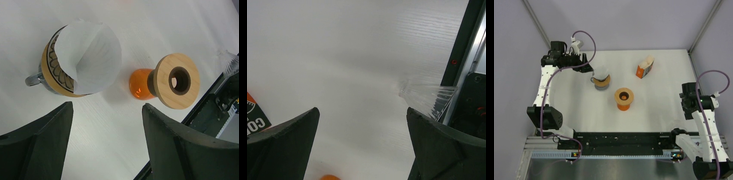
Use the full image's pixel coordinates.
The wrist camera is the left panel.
gripper tip distance to the dripper near (54,79) - 12.1 cm.
left or right the white paper coffee filter near (90,53) - Left.
